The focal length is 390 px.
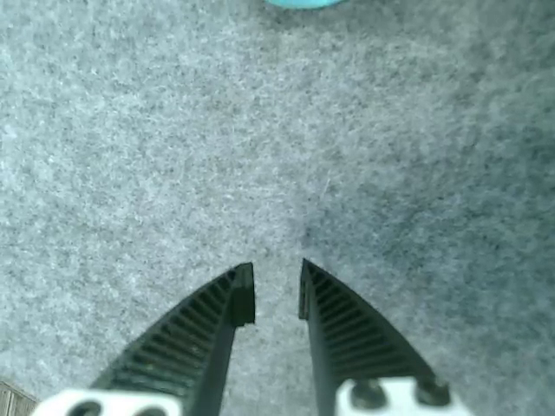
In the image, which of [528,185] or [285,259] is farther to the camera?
[285,259]

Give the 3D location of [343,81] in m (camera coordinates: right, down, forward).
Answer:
(0.023, -0.042, 0.130)

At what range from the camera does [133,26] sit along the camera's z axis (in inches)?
5.84

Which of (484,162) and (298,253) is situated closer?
(484,162)

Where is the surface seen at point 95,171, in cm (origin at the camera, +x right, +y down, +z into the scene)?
(-7.5, -1.6, 16.4)

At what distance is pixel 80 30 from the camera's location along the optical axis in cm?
15.5

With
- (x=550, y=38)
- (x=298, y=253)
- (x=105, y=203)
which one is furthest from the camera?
(x=105, y=203)

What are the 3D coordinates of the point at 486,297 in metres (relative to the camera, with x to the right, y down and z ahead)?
(0.068, 0.029, 0.127)

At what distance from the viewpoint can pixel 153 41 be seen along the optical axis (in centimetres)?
14.7

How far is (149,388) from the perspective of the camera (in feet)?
0.263

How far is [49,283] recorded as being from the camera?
0.182m

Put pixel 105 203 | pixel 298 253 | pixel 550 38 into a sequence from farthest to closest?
pixel 105 203 > pixel 298 253 > pixel 550 38

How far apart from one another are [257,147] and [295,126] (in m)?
0.016

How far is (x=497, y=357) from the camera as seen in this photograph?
5.05 inches

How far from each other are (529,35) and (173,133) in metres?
0.120

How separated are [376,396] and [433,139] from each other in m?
0.083

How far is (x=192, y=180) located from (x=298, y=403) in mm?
96

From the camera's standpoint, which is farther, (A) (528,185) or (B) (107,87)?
(B) (107,87)

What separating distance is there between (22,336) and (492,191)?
214 mm

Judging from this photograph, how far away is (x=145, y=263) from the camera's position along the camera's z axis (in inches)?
6.46

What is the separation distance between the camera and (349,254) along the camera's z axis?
0.453 feet

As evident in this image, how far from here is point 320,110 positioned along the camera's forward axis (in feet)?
0.438

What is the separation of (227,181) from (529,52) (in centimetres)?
10.4
